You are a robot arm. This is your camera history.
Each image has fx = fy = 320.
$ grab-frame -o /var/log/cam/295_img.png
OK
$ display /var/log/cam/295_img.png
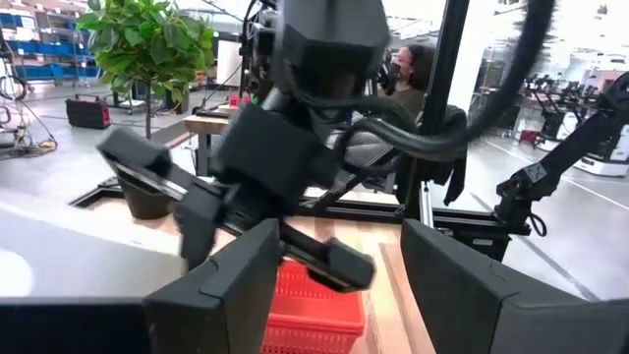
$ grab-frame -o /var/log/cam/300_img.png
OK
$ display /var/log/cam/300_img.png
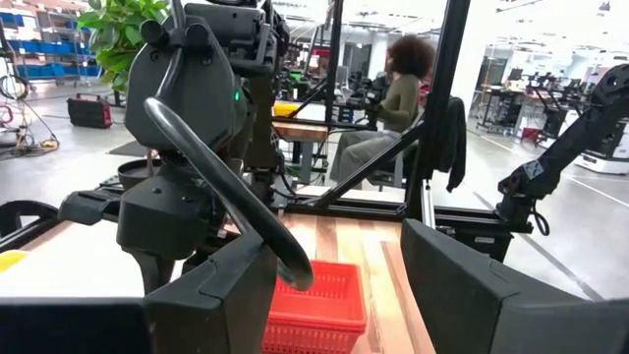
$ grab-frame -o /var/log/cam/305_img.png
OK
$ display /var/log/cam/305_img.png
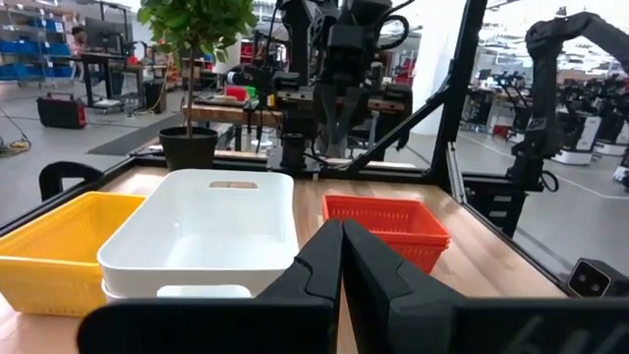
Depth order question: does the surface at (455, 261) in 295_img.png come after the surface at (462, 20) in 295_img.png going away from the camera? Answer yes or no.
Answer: no
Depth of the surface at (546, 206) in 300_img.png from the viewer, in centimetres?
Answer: 333.0
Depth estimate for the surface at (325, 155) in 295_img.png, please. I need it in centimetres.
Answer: 19.2
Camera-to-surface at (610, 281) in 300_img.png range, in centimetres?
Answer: 214.4
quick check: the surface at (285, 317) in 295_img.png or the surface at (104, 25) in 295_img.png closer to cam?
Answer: surface at (285, 317) in 295_img.png
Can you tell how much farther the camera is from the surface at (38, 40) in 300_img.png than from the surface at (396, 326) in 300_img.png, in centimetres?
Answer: 397.6
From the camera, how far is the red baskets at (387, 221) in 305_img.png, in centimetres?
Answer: 49.2
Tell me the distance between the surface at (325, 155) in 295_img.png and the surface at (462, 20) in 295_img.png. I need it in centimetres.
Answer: 56.9
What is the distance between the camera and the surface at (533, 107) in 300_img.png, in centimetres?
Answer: 503.2
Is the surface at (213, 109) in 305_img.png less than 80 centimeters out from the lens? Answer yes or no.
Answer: no
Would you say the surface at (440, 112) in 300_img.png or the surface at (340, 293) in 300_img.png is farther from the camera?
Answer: surface at (440, 112) in 300_img.png
